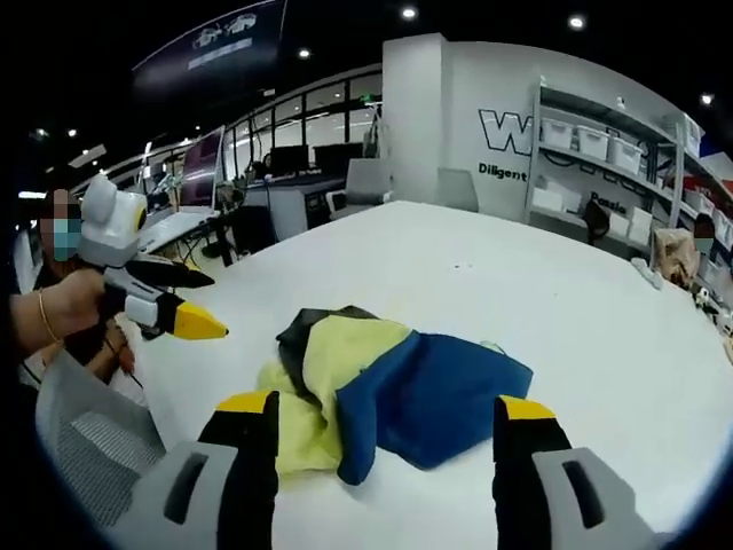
- What is the distance between the camera and the surface at 499,95?
- 1.705 metres.
- Estimate depth: the surface at 418,171.
- 2.309 metres.
- how far is it the surface at 499,95 to the surface at 181,315
- 2.931 metres.
- What's the as-the-crow-flies distance from the surface at 466,426 to the surface at 528,104?
- 2.853 metres.
- Out of the surface at 181,315 and the surface at 352,301, which is closer in?
- The surface at 181,315.
- the camera and the surface at 528,104 less than 3.8 metres apart?
- Yes.
